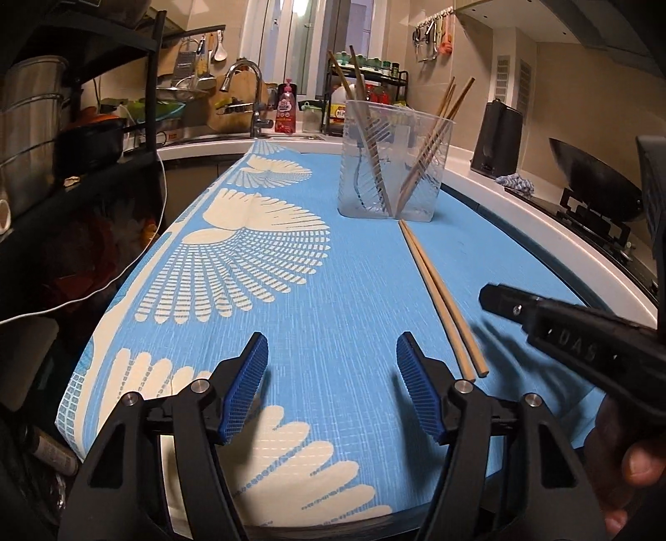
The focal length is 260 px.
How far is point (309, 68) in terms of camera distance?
1074 mm

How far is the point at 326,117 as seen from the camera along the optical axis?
104.4 centimetres

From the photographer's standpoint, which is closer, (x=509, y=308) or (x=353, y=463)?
(x=353, y=463)

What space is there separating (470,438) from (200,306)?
171 millimetres

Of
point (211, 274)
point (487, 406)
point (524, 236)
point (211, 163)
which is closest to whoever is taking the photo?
point (487, 406)

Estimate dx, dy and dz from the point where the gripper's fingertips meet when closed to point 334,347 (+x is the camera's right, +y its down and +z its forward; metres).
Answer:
(0.000, 0.012, 0.022)

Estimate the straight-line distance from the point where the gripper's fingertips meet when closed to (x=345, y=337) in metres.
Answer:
0.032

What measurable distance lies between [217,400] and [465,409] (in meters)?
0.079

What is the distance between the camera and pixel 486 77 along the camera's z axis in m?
0.714

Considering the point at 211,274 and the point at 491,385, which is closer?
the point at 491,385

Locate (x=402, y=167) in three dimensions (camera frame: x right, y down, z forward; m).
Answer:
(0.091, -0.138, 0.314)

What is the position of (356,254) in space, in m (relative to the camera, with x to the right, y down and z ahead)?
(0.023, -0.017, 0.254)

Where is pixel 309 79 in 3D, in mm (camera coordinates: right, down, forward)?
(-134, -1042, 1109)

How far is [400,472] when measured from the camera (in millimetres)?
87

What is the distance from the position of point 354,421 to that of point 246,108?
1.226 meters

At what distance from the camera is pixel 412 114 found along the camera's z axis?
0.269 m

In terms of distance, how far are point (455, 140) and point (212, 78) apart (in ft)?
3.816

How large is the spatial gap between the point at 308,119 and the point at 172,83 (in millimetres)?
787

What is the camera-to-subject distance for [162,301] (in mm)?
153

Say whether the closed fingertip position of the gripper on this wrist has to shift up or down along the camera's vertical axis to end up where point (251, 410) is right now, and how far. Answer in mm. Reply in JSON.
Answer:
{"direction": "down", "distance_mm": 34}

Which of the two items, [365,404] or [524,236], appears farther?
[524,236]

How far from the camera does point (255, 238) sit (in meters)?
0.253

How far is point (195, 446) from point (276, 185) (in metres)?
0.423

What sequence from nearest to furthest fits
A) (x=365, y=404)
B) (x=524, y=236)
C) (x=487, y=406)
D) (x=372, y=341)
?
1. (x=487, y=406)
2. (x=365, y=404)
3. (x=372, y=341)
4. (x=524, y=236)

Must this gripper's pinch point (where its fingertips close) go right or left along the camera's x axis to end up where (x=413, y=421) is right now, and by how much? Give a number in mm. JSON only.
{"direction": "right", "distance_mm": 41}

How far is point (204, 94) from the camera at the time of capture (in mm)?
880

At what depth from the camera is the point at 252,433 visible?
97 mm
